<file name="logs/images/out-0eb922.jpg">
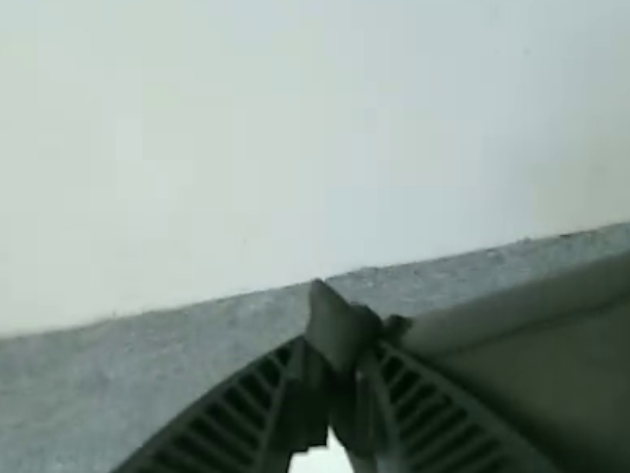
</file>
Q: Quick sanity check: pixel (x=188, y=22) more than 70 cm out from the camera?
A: no
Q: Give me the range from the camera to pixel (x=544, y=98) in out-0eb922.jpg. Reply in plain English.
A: The camera is 40.8 cm from pixel (x=544, y=98) in out-0eb922.jpg.
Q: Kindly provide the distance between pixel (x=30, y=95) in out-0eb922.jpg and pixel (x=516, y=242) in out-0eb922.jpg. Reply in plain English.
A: 30.3 cm or so.
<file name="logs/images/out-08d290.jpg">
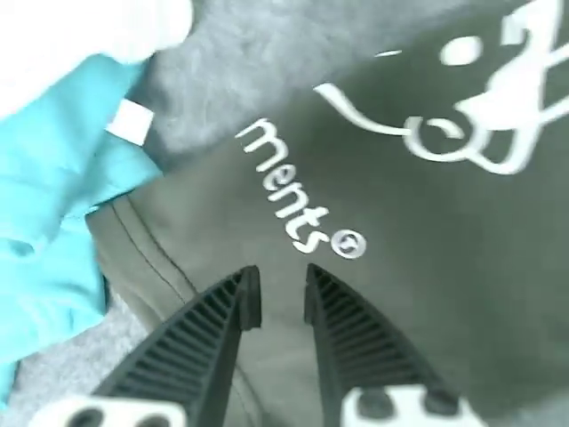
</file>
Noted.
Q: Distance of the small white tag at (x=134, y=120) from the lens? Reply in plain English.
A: Roughly 15.1 cm.
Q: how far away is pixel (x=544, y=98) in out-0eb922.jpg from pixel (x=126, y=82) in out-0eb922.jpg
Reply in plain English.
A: Around 23.4 cm, point to point.
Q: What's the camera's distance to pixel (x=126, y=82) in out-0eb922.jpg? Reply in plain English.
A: About 42.2 cm from the camera.
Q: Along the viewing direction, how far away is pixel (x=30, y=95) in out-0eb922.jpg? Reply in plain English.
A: 43.2 cm or so.
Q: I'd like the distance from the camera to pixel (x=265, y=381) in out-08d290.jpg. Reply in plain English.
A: Roughly 18.3 cm.
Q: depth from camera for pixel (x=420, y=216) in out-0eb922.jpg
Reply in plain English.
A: It's about 46.2 cm away.
